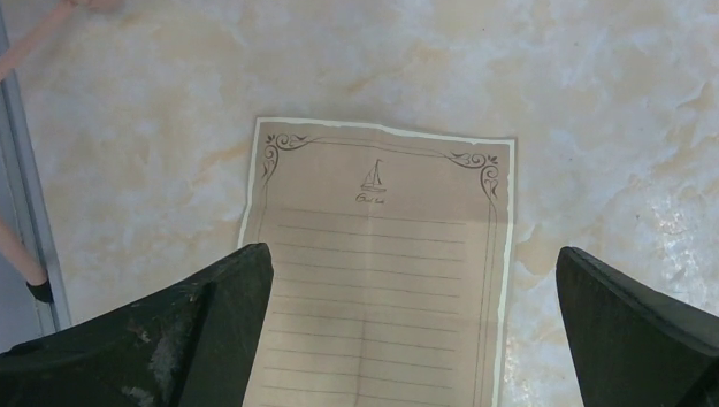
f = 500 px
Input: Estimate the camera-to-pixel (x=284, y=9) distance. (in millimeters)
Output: 368 millimeters
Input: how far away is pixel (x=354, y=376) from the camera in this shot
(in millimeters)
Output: 333 millimeters
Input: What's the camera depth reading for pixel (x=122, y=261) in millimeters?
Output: 371 millimeters
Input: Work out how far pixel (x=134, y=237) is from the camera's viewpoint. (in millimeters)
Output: 372 millimeters
